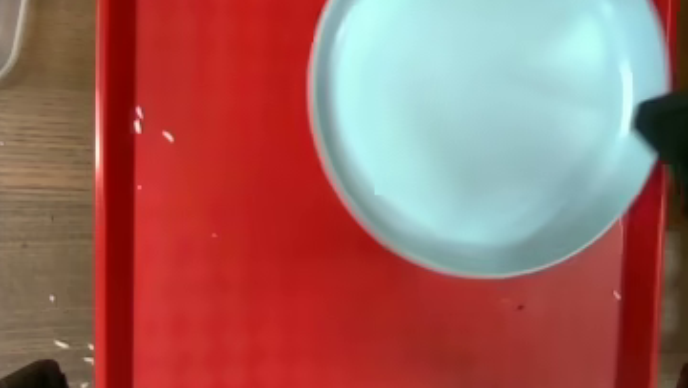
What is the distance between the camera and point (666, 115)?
Estimated at 10.8 inches.
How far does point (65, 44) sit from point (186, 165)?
About 2.9 inches, straight-line.
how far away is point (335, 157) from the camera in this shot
About 11.2 inches.
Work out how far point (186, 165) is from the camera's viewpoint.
Somewhere near 11.5 inches.
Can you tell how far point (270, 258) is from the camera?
12.1 inches.
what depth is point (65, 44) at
Close to 11.0 inches.
